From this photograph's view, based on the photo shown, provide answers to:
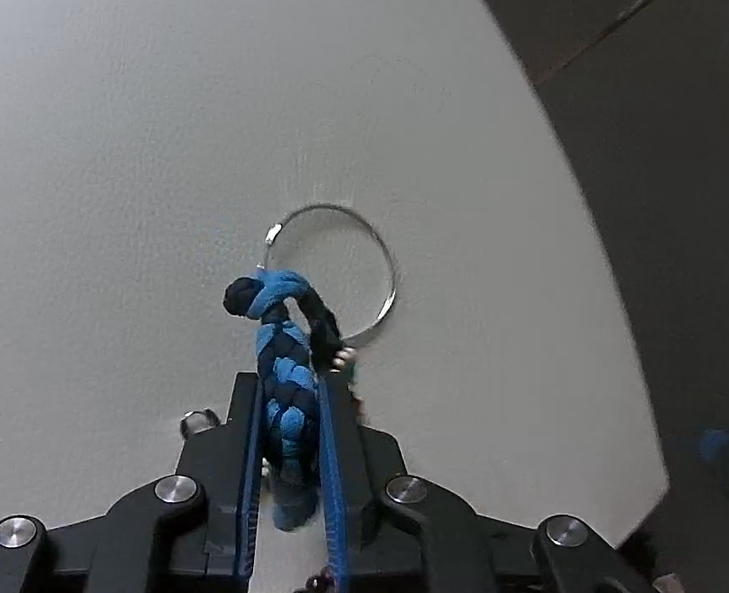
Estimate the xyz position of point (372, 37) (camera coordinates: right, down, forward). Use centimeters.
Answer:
(0.6, -11.6, 21.7)

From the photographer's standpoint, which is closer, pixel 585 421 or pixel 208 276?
pixel 208 276

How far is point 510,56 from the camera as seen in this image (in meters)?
0.254

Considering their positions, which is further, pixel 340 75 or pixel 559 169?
pixel 559 169

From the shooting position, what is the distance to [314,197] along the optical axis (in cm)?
18.8

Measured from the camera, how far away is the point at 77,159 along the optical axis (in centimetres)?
15.2

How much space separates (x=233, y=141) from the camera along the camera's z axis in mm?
178

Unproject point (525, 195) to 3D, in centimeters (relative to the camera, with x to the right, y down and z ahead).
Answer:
(7.6, -4.6, 23.5)

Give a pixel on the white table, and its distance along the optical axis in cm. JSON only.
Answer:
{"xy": [29, 173], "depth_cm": 14.3}

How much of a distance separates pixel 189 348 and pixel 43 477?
2.48 inches

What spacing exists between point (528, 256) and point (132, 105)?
0.175 m

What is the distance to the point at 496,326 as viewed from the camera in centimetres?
21.2

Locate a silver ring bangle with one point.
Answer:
(352,275)

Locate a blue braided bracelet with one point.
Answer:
(284, 377)

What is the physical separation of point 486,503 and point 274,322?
0.406 ft

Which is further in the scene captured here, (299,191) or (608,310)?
(608,310)

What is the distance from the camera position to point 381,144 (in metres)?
0.206

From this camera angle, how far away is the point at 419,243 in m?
0.204

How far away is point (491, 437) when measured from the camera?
20.1cm

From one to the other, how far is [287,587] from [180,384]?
0.255 feet
